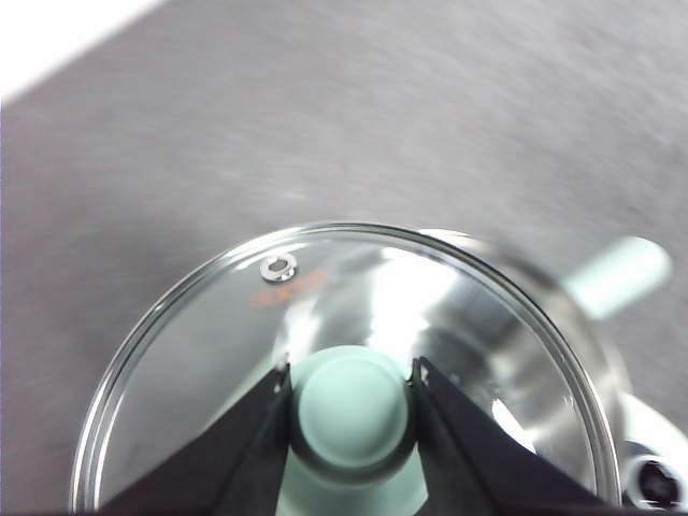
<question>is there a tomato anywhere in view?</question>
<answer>No, there's no tomato in view.</answer>
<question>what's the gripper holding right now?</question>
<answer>the lid's mint green knob</answer>
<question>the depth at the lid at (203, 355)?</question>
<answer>16.3 cm</answer>
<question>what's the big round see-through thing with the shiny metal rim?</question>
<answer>It's a glass lid for a pot or pan.</answer>
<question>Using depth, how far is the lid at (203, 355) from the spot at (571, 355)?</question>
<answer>12.0 cm</answer>
